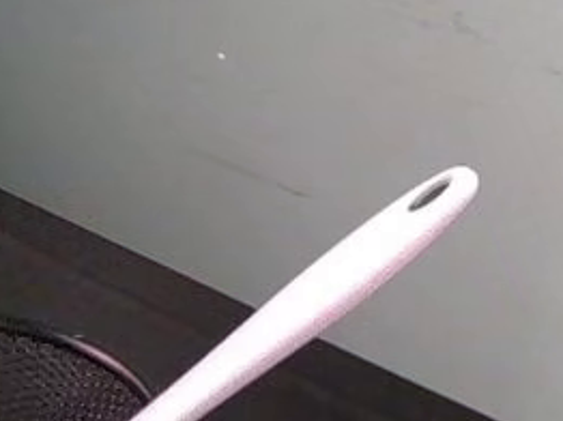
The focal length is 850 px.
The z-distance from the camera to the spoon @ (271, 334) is 18.5 centimetres.
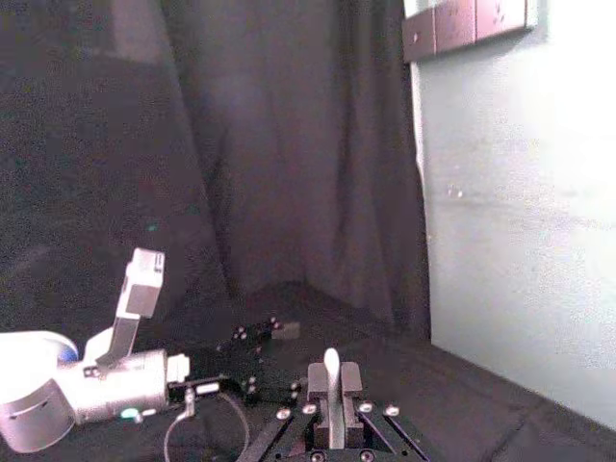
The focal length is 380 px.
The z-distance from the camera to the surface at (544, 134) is 66.6 centimetres.
